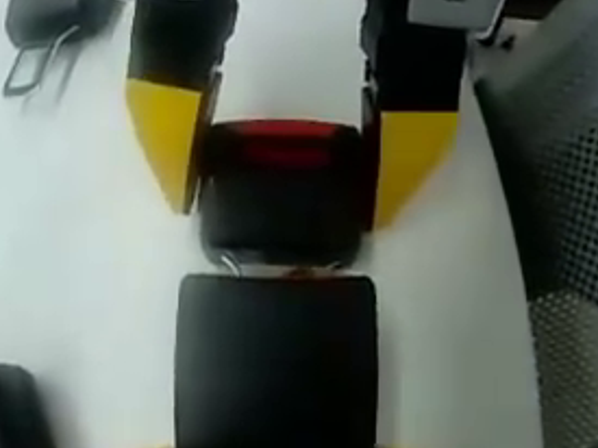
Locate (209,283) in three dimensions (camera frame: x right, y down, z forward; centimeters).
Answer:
(-2.1, 1.4, 10.7)

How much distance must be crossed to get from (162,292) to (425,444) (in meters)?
0.097

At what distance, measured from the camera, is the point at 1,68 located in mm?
186

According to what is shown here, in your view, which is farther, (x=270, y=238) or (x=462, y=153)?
(x=462, y=153)

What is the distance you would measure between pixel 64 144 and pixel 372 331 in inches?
5.50

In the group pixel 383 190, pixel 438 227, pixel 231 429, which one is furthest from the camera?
pixel 438 227

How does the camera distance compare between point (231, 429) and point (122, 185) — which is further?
point (122, 185)

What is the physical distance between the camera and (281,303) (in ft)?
0.348

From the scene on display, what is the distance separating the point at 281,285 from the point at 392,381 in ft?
0.184

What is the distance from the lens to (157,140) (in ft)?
0.405

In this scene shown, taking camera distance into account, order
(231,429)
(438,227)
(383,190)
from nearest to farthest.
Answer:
(231,429)
(383,190)
(438,227)

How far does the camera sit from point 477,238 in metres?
0.159

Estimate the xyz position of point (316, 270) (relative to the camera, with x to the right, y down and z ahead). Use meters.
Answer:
(0.005, 0.014, 0.142)

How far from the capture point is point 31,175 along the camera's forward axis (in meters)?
0.161

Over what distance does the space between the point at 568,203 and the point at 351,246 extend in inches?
3.68

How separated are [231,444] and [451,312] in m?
0.086

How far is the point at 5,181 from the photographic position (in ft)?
0.522

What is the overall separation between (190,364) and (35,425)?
6.3 centimetres

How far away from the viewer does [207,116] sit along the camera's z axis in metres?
0.133

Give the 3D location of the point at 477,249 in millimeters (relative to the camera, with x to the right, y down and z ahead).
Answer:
(64, 9, 157)

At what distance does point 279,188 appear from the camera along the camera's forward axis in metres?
0.136

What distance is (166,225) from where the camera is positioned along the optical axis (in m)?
0.155
